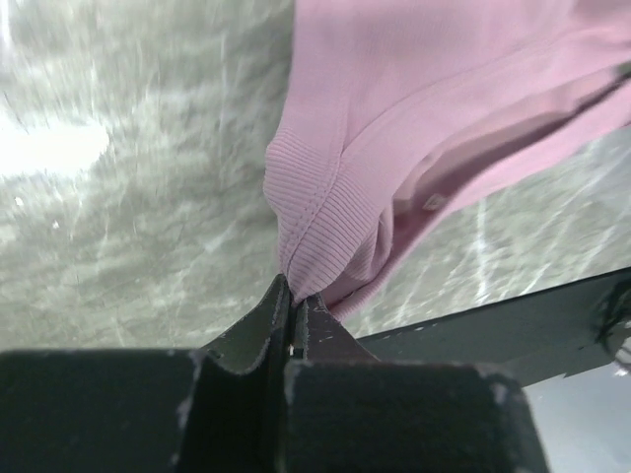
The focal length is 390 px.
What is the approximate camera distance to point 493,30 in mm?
179

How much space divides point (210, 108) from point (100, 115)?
44mm

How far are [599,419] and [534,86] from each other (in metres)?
0.475

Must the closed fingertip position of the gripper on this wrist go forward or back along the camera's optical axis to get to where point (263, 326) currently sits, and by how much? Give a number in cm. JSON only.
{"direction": "back", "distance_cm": 5.5}

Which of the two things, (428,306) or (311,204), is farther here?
(428,306)

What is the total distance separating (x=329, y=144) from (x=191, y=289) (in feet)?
0.350

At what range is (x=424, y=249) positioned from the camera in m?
0.245

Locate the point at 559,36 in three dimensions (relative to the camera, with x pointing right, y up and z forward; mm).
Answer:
(124, 102, 193)

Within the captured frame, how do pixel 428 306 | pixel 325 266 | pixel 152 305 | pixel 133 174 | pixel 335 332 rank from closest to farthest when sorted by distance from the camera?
pixel 335 332 < pixel 325 266 < pixel 133 174 < pixel 152 305 < pixel 428 306

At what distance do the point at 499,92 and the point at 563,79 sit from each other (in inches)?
1.63

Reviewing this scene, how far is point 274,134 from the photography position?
18.0 centimetres

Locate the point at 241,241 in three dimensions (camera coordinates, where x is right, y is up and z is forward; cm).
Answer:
(-3.8, -0.2, 20.2)

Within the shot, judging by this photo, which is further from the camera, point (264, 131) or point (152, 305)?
point (152, 305)

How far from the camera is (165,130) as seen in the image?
0.539ft

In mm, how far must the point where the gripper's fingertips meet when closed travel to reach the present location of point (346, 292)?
68

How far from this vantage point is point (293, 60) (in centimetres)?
16.3

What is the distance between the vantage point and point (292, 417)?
0.031 m

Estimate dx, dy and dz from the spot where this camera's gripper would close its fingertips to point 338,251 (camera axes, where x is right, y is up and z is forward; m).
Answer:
(0.015, 0.013, 0.002)

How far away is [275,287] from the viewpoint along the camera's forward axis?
0.130m

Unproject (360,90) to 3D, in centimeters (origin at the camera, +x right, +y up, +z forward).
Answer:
(2.1, 6.7, 17.4)

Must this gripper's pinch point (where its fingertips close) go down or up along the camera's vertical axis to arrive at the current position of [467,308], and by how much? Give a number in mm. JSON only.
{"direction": "down", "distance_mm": 35}

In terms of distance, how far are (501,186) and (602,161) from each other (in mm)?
93

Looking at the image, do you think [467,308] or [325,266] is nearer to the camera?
[325,266]

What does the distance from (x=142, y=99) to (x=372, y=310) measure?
0.598ft

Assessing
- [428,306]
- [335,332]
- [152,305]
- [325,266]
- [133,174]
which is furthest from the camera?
[428,306]

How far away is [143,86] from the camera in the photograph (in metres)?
0.154

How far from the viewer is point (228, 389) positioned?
44mm
